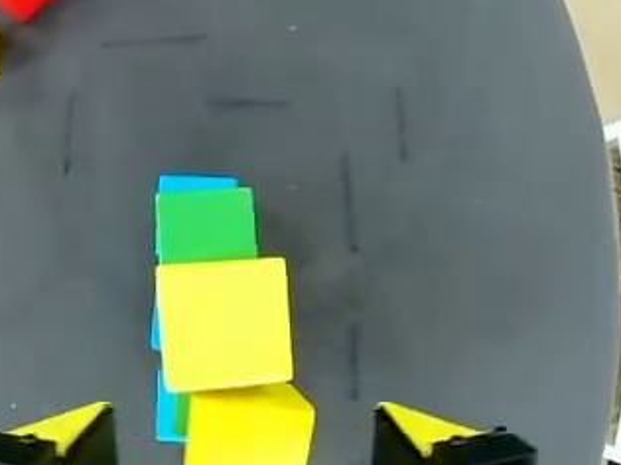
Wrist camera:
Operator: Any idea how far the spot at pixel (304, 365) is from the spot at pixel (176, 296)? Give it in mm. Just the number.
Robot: 107
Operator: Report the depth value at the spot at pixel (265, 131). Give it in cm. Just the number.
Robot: 18.9
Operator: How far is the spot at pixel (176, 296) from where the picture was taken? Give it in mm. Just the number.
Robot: 89
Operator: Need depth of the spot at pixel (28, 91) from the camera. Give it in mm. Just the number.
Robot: 164
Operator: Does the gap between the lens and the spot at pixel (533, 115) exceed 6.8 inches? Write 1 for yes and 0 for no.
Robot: 1
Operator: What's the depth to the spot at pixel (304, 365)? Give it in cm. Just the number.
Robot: 18.2
